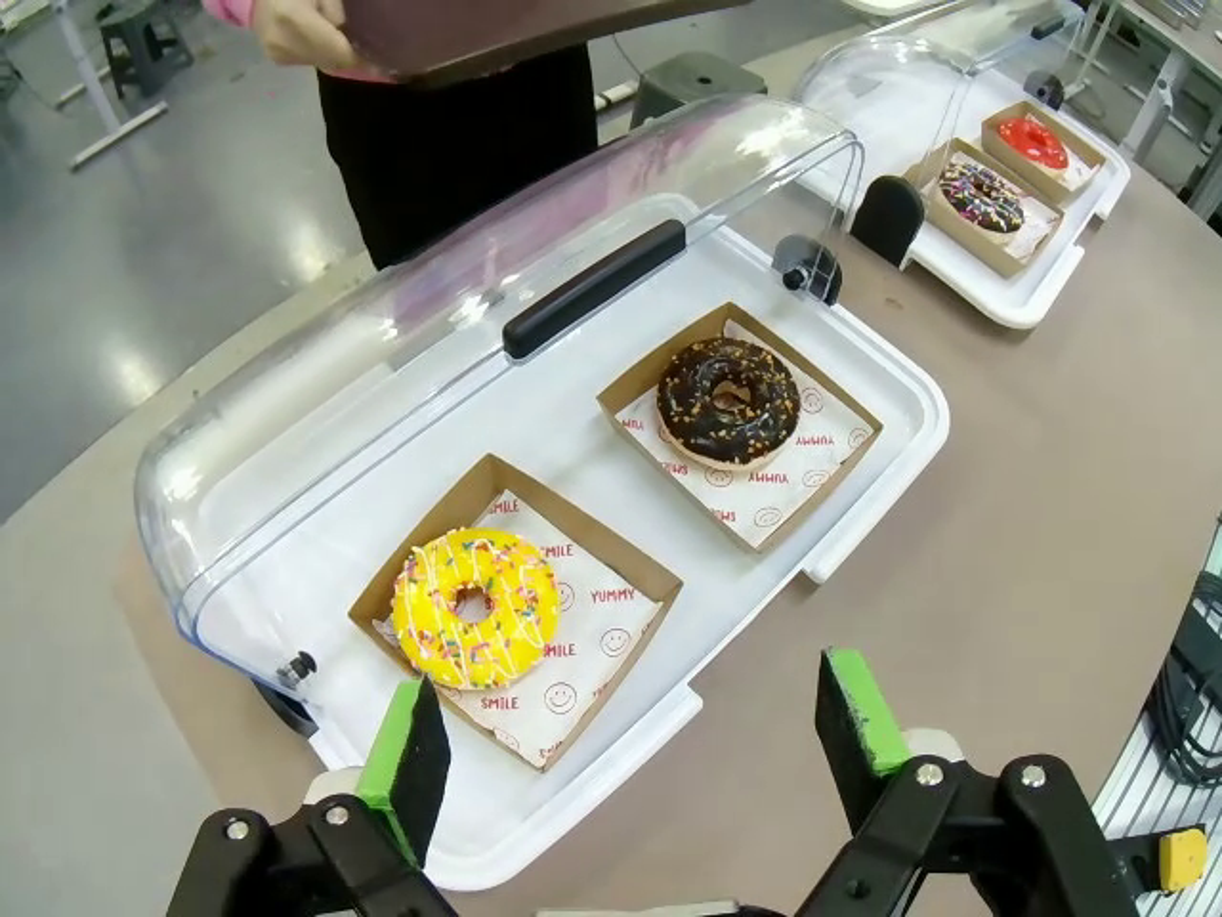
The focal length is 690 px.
From the camera's angle, does the yellow donut near (468, 658) head right if it's pushed at the chocolate donut near (728, 392)?
yes
To move the view from the chocolate donut near (728, 392) over to the yellow donut near (468, 658), should the camera pan right or left?
left
